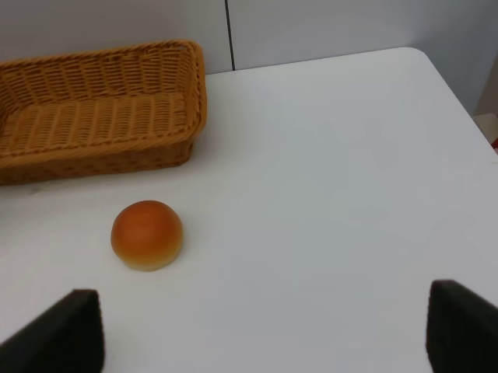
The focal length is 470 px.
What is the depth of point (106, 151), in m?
0.479
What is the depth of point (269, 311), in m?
0.409
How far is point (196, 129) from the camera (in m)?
0.485
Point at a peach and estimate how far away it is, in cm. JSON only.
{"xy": [147, 235], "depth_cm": 42.2}
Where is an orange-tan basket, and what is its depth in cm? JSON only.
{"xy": [93, 159], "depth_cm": 50.9}
